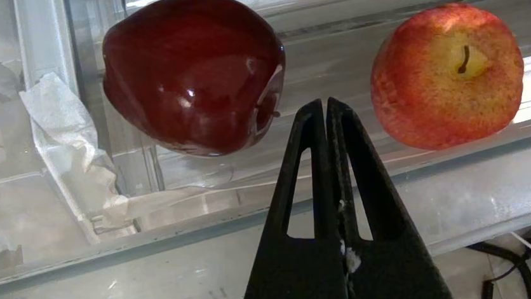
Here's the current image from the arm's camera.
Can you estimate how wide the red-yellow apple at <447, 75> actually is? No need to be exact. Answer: Approximately 0.07 m.
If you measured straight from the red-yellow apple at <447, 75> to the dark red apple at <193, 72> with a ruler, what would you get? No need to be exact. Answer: Approximately 0.11 m.
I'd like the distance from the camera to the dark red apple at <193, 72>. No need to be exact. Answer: Approximately 0.18 m.
